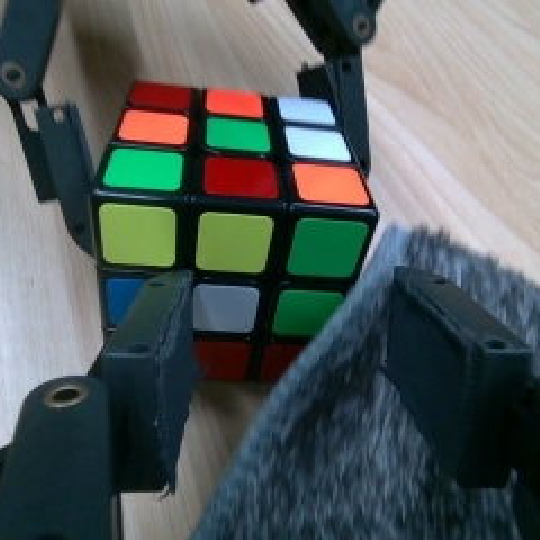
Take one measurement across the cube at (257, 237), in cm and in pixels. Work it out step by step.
Physical size ≈ 5.1 cm
Endpoints: (95, 223), (366, 247)
Size in pixels = √((366 - 95)² + (247 - 223)²) = 272 px
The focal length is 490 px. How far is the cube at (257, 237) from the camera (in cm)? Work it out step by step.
Distance from the camera = focal length × physical size / size in pixels = 490 × 5.1 / 272 = 9.2 cm
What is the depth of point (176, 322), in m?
0.079
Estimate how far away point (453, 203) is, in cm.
19.7
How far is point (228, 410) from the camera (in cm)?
14.0
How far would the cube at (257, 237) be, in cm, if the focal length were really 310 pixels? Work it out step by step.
Distance from the camera = focal length × physical size / size in pixels = 310 × 5.1 / 272 = 5.8 cm
